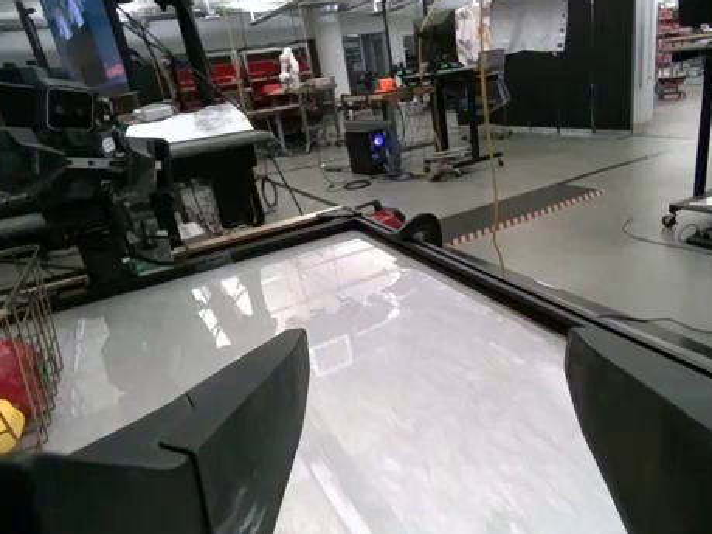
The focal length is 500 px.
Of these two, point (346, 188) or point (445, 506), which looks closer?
point (445, 506)

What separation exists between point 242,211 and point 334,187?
10.698 ft

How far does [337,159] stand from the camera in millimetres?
5111

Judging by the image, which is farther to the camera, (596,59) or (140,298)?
(596,59)

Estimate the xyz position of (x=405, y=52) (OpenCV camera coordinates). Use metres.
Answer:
(0.498, -2.123, 4.915)

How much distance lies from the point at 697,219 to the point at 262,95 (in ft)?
12.422

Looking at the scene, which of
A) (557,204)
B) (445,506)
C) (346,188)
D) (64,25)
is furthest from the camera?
(346,188)

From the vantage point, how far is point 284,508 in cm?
30.7

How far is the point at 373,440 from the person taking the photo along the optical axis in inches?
13.79

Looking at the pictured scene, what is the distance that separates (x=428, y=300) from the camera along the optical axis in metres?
0.544

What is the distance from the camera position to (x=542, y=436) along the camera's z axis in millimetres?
321

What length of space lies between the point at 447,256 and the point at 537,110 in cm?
536.7

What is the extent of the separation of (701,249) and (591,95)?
285.4cm

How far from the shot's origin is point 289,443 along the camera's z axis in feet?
0.303

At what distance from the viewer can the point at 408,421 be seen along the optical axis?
14.21 inches

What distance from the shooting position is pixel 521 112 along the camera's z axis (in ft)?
17.901

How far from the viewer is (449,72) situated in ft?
14.490

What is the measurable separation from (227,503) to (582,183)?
4.651 m

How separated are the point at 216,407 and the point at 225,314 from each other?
54.5 cm

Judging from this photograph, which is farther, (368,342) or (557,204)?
(557,204)

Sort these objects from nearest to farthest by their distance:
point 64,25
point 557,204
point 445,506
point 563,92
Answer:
point 445,506, point 64,25, point 557,204, point 563,92

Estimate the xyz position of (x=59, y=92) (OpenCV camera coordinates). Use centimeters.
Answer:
(-30.3, -17.9, 53.1)

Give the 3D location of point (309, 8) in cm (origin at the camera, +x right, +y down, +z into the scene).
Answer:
(-43.4, -245.0, 477.0)
